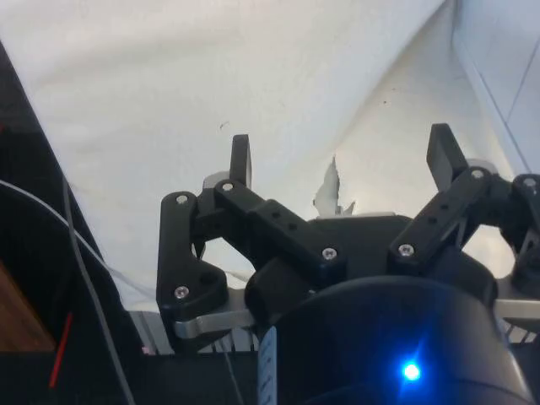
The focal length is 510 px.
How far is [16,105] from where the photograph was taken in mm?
1385

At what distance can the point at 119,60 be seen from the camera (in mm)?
579

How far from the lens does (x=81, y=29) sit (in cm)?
55.2

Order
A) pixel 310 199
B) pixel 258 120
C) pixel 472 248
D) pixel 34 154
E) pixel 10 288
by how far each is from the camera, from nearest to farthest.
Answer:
pixel 258 120 < pixel 310 199 < pixel 472 248 < pixel 10 288 < pixel 34 154

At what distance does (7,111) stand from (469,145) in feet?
4.033

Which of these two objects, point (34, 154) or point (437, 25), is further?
point (34, 154)

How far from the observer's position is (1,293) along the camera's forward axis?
4.630 feet

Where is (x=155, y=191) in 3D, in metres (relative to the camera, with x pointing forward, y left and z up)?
(0.733, 0.166, 0.028)

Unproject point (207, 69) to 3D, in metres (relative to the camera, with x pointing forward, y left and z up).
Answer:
(0.589, 0.074, 0.163)

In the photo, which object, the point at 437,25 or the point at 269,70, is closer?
the point at 437,25

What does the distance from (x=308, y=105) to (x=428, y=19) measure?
162mm

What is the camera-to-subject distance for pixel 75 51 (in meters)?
0.571

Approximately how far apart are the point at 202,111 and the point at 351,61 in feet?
0.621

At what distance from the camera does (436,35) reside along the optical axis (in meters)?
0.556

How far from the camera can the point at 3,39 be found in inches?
21.93

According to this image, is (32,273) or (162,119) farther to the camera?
(32,273)

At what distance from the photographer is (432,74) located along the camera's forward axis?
0.593m

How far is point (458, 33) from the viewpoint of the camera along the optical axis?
543mm

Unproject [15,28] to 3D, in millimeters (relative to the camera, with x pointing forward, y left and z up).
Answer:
(549, 272, 195)

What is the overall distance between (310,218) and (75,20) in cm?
39.9

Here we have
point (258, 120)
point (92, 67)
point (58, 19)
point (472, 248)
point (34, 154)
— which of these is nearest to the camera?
point (58, 19)

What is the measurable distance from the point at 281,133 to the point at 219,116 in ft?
0.264

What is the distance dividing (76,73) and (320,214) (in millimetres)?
381
